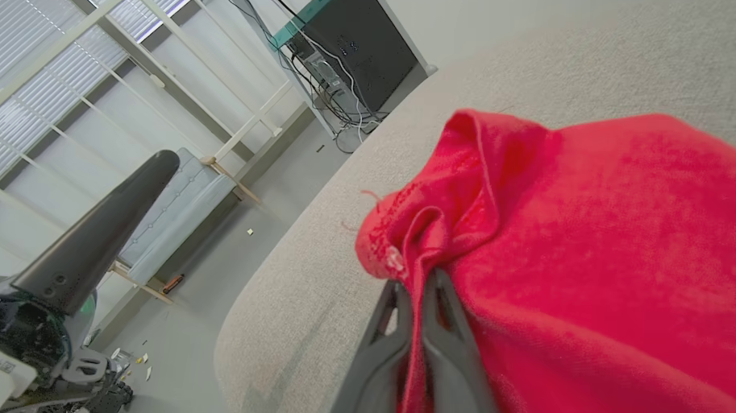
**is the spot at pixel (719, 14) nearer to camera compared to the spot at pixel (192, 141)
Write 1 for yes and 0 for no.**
1

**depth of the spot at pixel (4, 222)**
2.25 m

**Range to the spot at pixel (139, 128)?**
2.46 m

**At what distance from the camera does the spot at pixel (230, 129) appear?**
2.63 m

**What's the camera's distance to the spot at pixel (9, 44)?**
2.12 m

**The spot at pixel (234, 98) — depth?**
2.61 m

